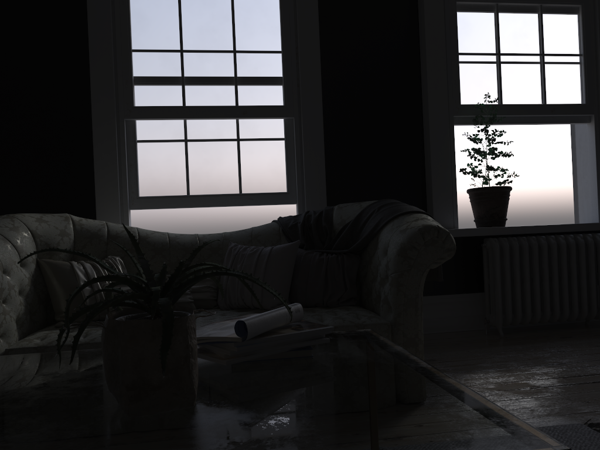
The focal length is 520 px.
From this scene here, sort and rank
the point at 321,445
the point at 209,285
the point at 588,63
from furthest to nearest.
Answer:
1. the point at 588,63
2. the point at 209,285
3. the point at 321,445

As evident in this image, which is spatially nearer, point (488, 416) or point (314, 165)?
point (488, 416)

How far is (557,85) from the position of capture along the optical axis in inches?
186

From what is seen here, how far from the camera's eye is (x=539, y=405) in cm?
263

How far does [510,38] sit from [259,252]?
10.2 feet

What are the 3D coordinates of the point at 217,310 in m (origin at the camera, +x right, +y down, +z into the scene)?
(-0.54, 0.49, 3.38)

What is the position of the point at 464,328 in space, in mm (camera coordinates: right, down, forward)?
(1461, 827, 4618)

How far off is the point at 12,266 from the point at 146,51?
214cm

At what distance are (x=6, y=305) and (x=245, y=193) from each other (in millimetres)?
2067

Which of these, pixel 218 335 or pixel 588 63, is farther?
pixel 588 63

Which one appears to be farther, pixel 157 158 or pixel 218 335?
pixel 157 158

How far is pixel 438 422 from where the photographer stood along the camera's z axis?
3.06 ft

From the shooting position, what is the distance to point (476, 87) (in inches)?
181

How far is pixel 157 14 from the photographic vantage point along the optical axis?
4.19 m

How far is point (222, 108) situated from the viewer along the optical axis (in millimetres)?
4244

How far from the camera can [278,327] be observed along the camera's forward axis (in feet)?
5.05

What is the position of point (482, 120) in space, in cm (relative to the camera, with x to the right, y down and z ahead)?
(163, -103, 464)

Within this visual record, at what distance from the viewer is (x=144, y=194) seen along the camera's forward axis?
4.22 meters

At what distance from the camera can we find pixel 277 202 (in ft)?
14.3

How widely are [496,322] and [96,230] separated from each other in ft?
10.6

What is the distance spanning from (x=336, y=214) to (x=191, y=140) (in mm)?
1450

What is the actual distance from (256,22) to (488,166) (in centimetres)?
226

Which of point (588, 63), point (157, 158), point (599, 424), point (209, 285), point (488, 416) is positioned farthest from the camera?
point (588, 63)
